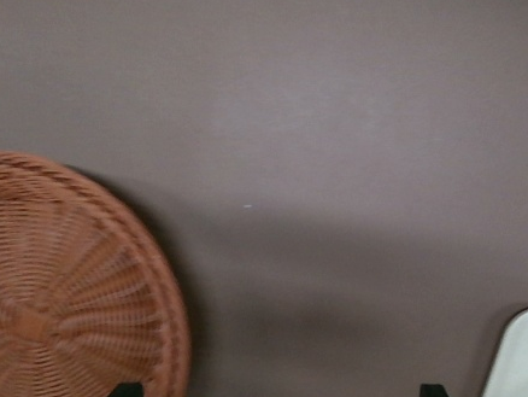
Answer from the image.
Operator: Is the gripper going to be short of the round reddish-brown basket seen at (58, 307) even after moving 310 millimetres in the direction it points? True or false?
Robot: false
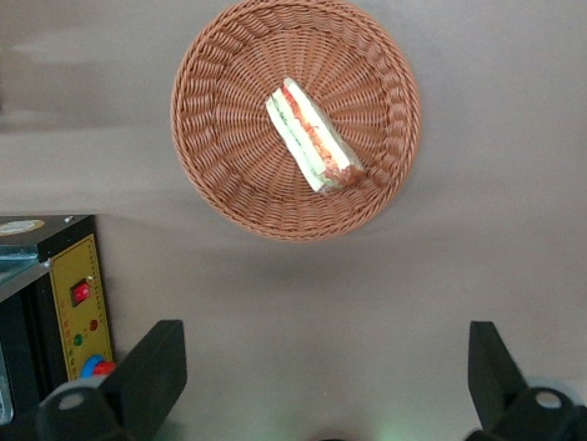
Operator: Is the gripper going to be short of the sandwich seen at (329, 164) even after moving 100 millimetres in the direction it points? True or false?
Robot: true
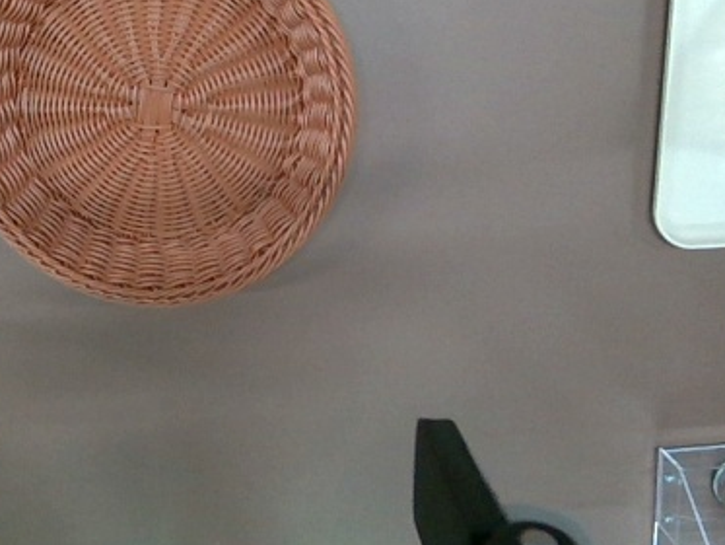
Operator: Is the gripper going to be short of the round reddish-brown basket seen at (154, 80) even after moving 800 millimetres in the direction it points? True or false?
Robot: false
